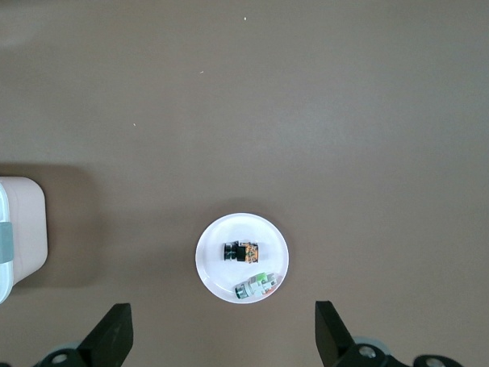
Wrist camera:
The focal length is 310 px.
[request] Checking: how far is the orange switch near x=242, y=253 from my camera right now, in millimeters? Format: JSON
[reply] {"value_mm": 602}
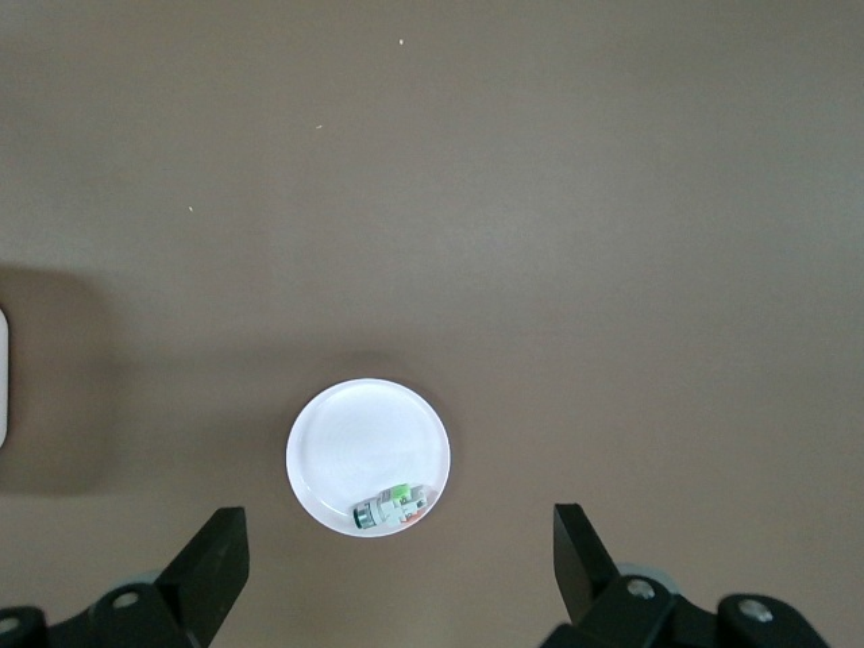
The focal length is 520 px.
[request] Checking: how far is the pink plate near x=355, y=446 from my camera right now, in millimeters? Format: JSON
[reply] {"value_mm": 600}
